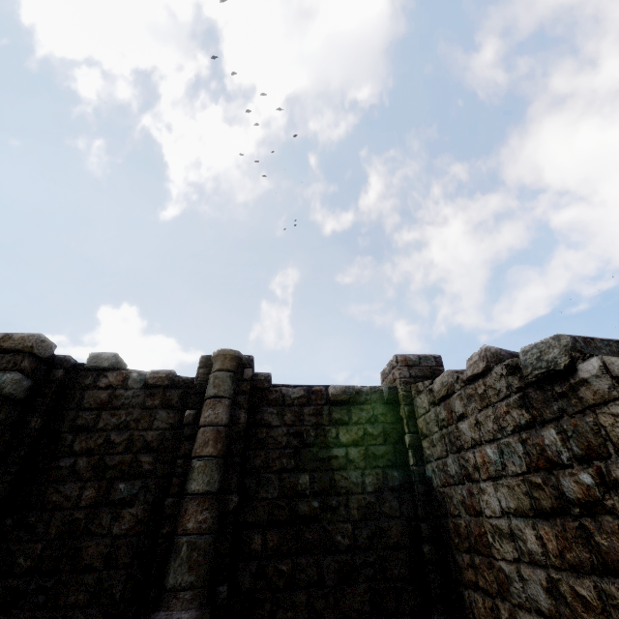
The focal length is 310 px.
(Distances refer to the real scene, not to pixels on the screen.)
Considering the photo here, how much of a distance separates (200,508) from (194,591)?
45.1 inches

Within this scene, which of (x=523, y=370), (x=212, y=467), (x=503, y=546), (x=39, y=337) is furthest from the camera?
(x=39, y=337)

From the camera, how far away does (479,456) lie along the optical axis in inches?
194

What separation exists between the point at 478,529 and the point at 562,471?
2117 mm

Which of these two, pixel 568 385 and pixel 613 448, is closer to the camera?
pixel 613 448

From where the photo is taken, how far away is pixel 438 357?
8.27 m

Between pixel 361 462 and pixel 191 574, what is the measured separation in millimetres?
3723

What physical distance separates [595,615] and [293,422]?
530 cm

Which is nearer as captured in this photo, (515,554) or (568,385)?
(568,385)

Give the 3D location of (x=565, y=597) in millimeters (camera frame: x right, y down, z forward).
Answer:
(2791, 3140, 3377)

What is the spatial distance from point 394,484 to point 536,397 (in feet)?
13.2

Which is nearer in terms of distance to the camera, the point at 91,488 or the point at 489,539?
the point at 489,539

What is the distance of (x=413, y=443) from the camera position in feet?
22.7

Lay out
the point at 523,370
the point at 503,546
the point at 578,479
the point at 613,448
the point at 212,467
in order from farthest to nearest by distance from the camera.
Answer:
1. the point at 212,467
2. the point at 503,546
3. the point at 523,370
4. the point at 578,479
5. the point at 613,448

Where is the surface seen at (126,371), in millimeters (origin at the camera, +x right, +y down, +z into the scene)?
(-4453, 1516, 7520)

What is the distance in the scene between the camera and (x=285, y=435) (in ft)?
23.2

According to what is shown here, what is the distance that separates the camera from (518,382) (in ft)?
13.8

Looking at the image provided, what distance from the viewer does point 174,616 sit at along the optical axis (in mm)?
4758

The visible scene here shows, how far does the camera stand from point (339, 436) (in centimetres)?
718

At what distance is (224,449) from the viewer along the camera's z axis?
639cm

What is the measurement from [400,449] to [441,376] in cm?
219

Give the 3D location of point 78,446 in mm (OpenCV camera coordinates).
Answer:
(-4868, 2888, 6531)

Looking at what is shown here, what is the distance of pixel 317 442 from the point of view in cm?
707
